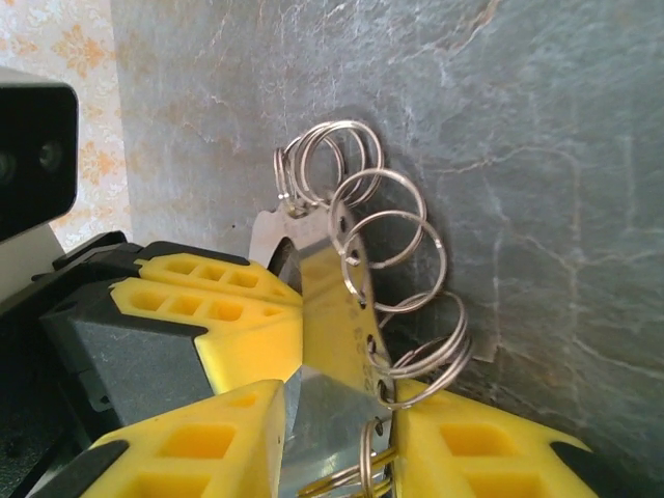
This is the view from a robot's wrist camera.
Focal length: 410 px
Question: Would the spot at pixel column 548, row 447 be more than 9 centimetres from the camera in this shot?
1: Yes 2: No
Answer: 2

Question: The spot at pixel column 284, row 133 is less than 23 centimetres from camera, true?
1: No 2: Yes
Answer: 2

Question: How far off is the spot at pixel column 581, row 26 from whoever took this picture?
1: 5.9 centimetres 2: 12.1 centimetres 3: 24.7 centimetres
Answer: 1

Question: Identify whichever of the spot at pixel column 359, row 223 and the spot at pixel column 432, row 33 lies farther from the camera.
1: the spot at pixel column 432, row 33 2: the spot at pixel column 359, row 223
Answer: 2

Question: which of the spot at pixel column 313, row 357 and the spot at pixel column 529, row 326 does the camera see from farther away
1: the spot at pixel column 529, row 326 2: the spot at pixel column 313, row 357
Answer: 2

